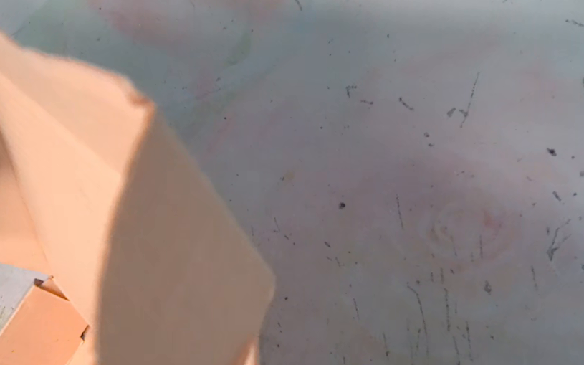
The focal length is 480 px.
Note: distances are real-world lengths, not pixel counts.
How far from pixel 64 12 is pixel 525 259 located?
0.346m

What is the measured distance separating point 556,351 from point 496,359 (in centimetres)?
2.3

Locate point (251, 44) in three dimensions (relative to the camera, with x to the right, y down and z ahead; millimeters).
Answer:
(-27, -77, 310)

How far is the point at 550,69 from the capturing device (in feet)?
0.840

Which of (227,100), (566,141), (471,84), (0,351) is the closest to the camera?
(0,351)

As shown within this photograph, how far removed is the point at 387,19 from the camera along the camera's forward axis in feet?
0.962

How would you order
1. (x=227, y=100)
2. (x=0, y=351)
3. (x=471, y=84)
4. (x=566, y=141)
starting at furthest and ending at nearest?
(x=227, y=100)
(x=471, y=84)
(x=566, y=141)
(x=0, y=351)

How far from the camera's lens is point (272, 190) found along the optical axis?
0.262 metres

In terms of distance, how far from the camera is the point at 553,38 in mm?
263

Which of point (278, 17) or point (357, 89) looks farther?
point (278, 17)

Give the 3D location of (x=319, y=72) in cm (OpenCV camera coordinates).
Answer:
(1.4, -5.6, 28.9)

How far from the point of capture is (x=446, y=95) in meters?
0.263

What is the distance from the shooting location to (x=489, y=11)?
0.279 meters

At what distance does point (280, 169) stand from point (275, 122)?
0.029 meters

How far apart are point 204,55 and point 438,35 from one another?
5.41 inches

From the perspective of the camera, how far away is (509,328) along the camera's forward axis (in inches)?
8.18

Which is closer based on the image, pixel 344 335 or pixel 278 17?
pixel 344 335

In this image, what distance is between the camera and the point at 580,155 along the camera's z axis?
0.234 m

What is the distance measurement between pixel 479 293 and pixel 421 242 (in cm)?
3.3

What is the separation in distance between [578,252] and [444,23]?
0.431 feet

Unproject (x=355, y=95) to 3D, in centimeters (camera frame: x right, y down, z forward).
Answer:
(3.3, -4.2, 27.6)

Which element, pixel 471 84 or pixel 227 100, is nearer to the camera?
pixel 471 84

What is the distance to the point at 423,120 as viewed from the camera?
0.260 meters
